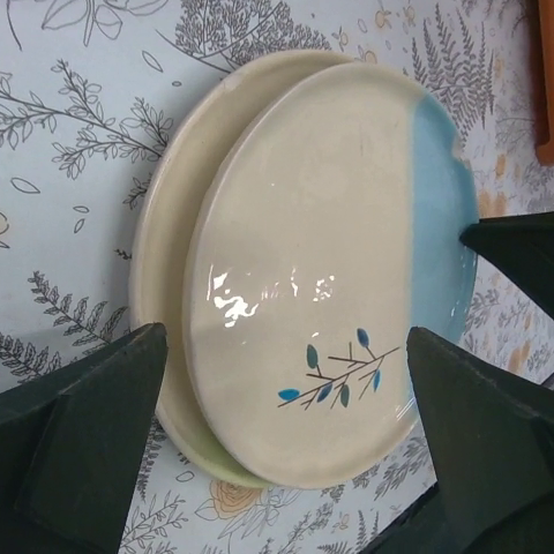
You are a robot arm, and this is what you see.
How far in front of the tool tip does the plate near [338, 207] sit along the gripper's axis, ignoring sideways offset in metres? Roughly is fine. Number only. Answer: 0.08
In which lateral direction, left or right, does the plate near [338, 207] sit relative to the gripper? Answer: right
